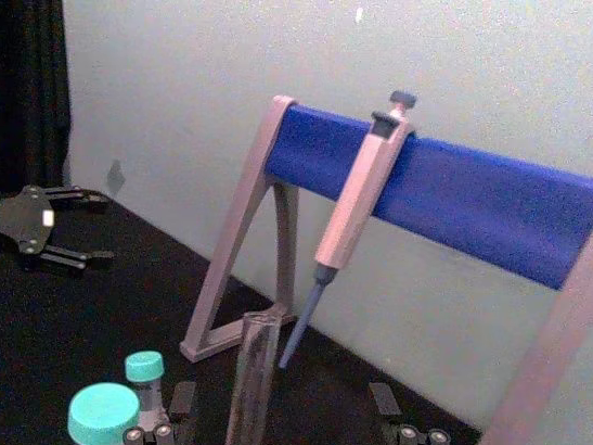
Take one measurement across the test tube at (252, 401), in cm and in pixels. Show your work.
Physical span ~ 1.7 cm
Edges: (232, 399), (267, 404)
Span in pixels = sqrt((267 - 232)**2 + (404 - 399)**2) = 35 px
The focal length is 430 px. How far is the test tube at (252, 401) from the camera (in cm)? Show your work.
Depth = focal length * physical span / span in pixels = 430 * 1.7 / 35 = 20.9 cm
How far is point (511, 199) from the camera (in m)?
0.272
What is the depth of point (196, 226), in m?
0.698
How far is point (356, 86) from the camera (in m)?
0.458
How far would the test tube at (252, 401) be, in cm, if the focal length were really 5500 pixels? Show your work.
Depth = focal length * physical span / span in pixels = 5500 * 1.7 / 35 = 267.1 cm
